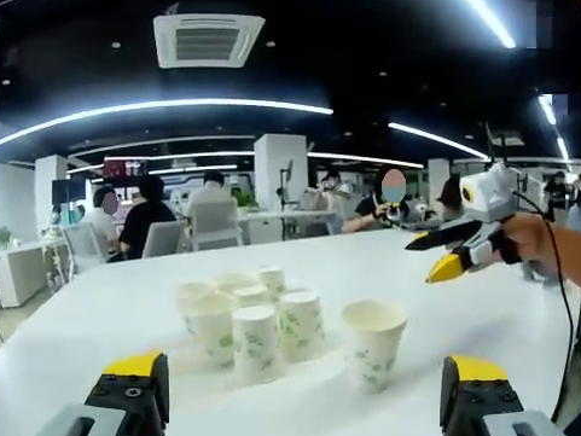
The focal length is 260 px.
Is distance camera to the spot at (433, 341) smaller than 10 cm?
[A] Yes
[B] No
B
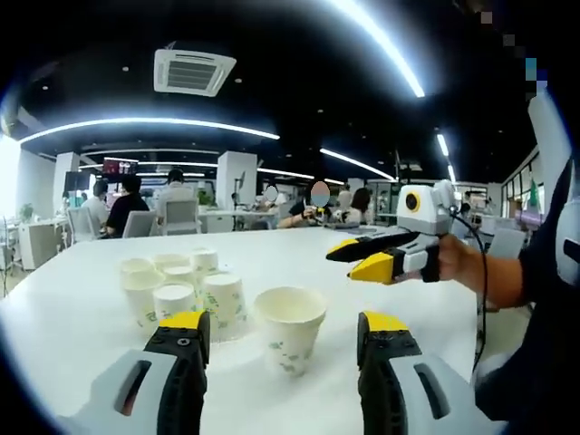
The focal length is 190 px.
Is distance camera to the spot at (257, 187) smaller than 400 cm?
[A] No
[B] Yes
A
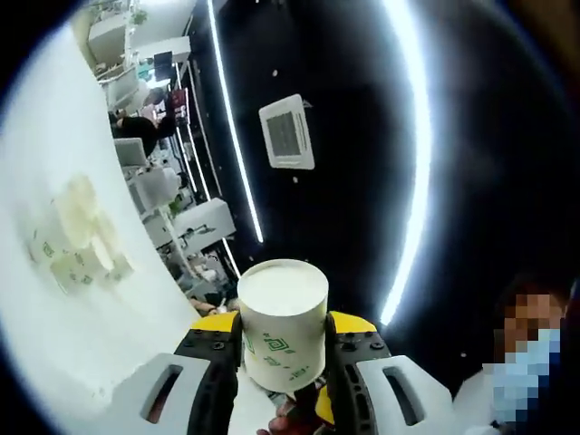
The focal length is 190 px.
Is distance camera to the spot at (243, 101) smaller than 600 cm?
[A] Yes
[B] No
A
